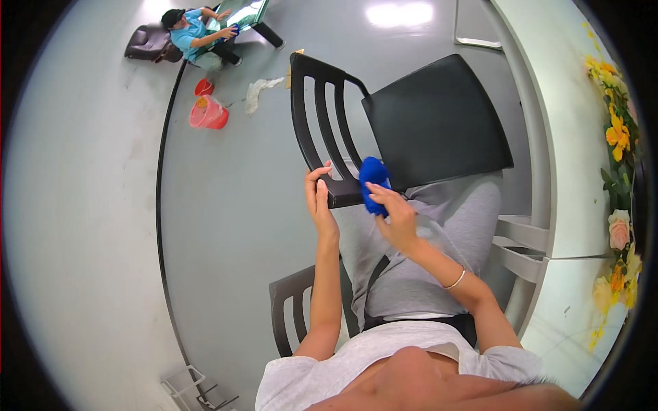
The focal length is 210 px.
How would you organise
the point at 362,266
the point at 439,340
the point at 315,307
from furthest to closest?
1. the point at 362,266
2. the point at 315,307
3. the point at 439,340

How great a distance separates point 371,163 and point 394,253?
25.0 cm

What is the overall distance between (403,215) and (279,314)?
1.136ft

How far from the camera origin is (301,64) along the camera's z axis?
397 millimetres

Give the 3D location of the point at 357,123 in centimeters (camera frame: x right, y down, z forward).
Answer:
(20.5, -53.2, 125.8)

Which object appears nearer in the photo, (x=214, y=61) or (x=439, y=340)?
(x=439, y=340)

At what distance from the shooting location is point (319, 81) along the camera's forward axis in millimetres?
452

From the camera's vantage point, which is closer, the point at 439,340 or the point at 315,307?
the point at 439,340

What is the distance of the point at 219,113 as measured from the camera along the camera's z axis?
131.4cm

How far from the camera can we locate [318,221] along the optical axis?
37.0cm

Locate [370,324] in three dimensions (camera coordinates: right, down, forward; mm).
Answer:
(98, 254, 401)

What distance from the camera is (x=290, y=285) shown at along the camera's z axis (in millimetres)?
449

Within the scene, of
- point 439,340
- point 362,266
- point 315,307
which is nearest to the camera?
point 439,340

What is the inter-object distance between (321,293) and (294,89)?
43.7cm

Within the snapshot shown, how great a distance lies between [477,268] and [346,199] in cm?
40.0

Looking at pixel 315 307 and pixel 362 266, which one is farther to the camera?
pixel 362 266

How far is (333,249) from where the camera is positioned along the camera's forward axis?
1.275ft

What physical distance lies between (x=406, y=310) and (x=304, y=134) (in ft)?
1.425

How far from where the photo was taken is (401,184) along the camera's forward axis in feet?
1.966

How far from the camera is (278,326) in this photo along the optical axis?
1.425 feet

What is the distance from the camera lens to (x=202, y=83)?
4.622ft

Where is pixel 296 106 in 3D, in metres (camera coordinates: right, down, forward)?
(-0.063, -0.219, 0.418)

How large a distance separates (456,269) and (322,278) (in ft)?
0.879
